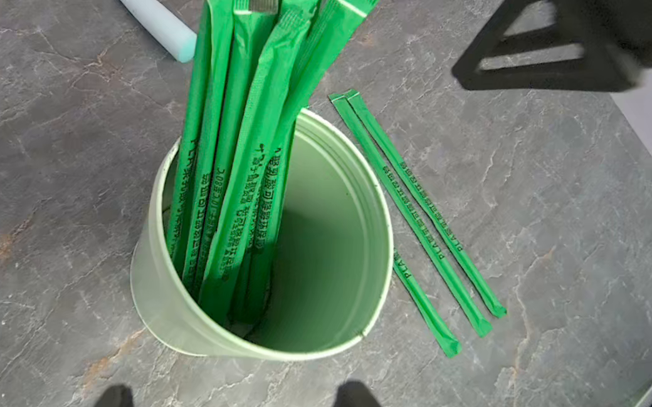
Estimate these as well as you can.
In terms of distance from the camera, does the spot at [61, 93] exceed the straws at [246, 125]? Write 1 for yes and 0 for no. 1
Report the depth value at the spot at [600, 1]. Tell me briefly. Looks like 0.177 metres.
Give the depth of the spot at [600, 305] relative to the camera. Tell me briefly. About 0.492 metres.
Is it the case that the spot at [10, 245] is closer to the camera than the spot at [622, 181]? Write 1 for yes and 0 for no. 1
